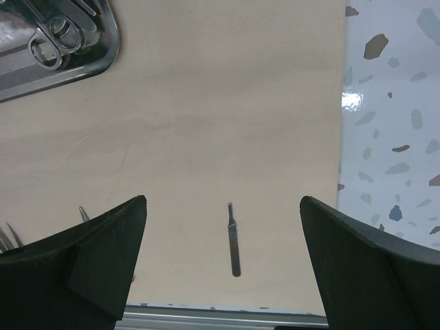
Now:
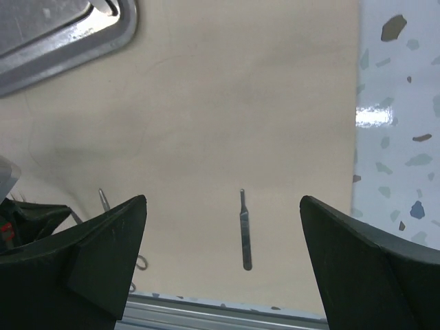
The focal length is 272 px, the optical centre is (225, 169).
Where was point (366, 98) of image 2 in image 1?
[349, 113]
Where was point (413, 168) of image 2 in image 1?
[392, 176]
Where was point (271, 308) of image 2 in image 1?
[259, 308]
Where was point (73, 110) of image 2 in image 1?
[46, 128]
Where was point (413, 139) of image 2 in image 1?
[393, 149]
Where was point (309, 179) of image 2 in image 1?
[295, 190]
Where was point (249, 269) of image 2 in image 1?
[238, 275]
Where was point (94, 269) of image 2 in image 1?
on the gripper
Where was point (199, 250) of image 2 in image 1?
[188, 260]
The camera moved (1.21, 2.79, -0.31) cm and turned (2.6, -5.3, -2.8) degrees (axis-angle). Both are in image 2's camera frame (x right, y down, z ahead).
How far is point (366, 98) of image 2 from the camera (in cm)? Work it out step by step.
In image 1: (349, 113)
Lens distortion: small
With the camera's turn undone = (349, 113) rotated by (-2.6, 5.3, 2.8) degrees = (382, 130)
Shift in y = 130 − 98 = 32 px
Pixels from centre = 130 − 169 = -39 px
Depth = (focal length × move down − pixels from centre × move ahead) ÷ shift = (272 × 2.79 − (-39) × (-0.31)) ÷ 32 = (758.88 − 12.09) ÷ 32 = 746.79 ÷ 32 = 23.3 cm
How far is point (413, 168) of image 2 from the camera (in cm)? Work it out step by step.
In image 1: (392, 176)
Lens distortion: small
With the camera's turn undone = (392, 176) rotated by (-2.6, 5.3, 2.8) degrees = (429, 199)
Shift in y = 199 − 168 = 31 px
Pixels from centre = 199 − 169 = 30 px
Depth = (focal length × move down − pixels from centre × move ahead) ÷ shift = (272 × 2.79 − 30 × (-0.31)) ÷ 31 = (758.88 − (-9.3)) ÷ 31 = 768.18 ÷ 31 = 24.8 cm
